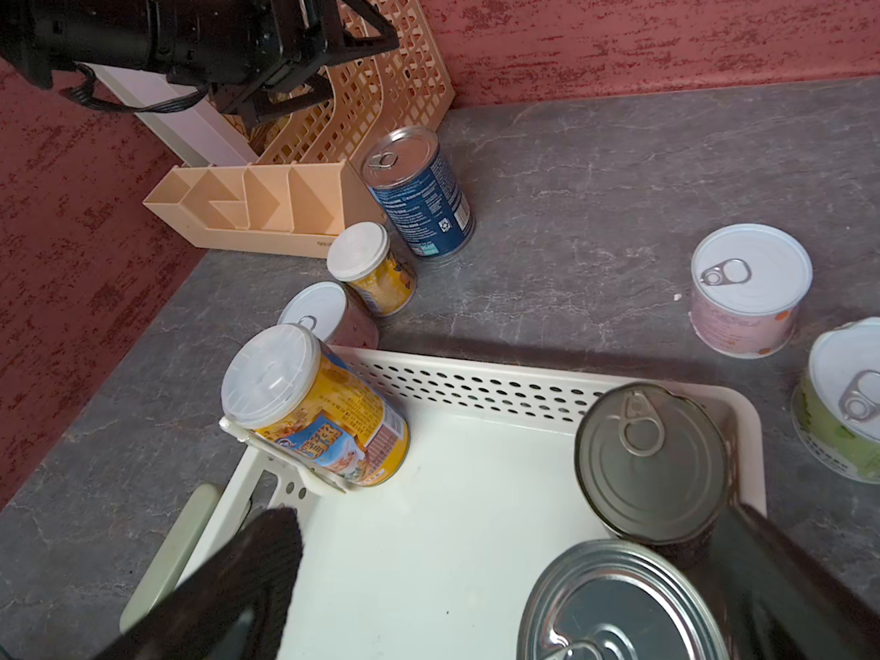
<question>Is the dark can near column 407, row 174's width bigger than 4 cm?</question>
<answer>yes</answer>
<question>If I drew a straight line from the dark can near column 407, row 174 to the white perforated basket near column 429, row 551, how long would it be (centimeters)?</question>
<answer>30.1 cm</answer>
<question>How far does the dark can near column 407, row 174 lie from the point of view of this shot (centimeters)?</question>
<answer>43.1 cm</answer>
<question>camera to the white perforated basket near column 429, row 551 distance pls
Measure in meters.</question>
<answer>0.333 m</answer>
